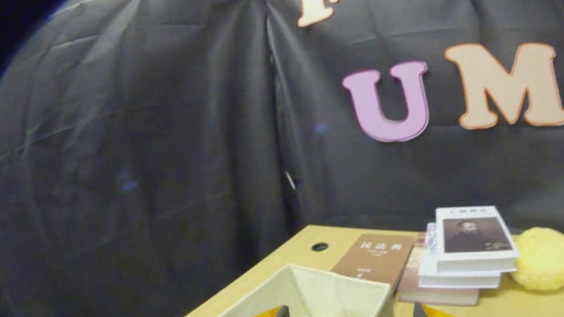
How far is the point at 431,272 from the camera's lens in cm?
40.0

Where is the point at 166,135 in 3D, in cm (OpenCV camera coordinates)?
(-40.7, -10.9, 85.2)

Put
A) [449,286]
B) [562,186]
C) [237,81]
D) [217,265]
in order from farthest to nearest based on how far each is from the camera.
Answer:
[237,81] → [217,265] → [562,186] → [449,286]

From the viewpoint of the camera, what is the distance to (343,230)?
0.909m

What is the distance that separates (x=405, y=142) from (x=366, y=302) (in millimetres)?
747

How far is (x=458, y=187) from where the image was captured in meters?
0.770

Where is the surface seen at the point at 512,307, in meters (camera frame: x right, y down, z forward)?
(0.423, 0.312, 0.265)

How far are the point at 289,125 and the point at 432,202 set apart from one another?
0.713 meters

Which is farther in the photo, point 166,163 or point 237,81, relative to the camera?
point 237,81

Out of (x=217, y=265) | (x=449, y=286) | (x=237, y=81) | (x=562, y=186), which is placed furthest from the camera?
(x=237, y=81)

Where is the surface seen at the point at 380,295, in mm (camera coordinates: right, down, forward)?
(128, 216, 293)

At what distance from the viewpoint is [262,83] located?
1.134 m

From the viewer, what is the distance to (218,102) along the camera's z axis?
3.305 ft

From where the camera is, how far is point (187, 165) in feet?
2.915

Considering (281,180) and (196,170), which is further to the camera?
(281,180)

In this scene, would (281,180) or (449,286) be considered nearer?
(449,286)

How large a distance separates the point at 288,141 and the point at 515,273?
103.4 cm

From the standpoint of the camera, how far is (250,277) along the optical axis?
0.710m

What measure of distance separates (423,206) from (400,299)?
0.553 meters

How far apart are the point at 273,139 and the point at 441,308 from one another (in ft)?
3.117

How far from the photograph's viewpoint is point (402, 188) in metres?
0.927

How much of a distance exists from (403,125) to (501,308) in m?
0.776

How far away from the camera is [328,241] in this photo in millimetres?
852
